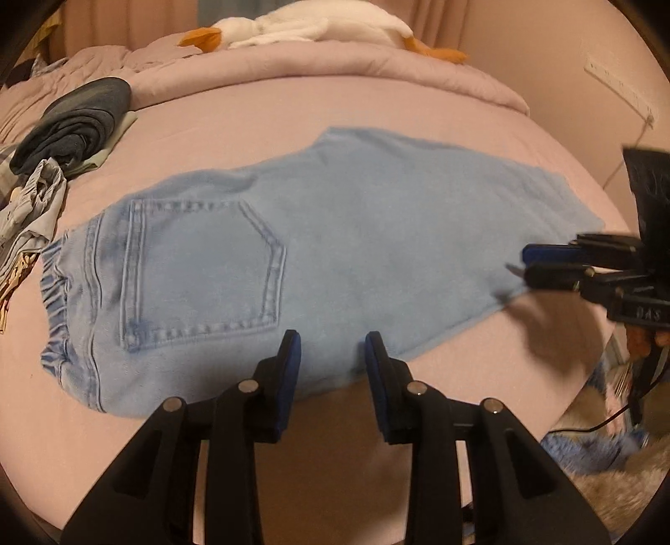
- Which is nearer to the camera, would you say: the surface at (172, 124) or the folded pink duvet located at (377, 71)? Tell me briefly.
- Should be the surface at (172, 124).
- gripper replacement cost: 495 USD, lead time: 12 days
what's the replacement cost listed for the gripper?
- 495 USD
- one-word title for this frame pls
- Laundry
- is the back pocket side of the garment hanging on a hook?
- no, it's lying flat
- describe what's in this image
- A pair of light blue denim bottoms is laid out on a pink bed, with black grippers in front and at the right, a pile of clothes at the left and a white plush toy with orange feet at the back.
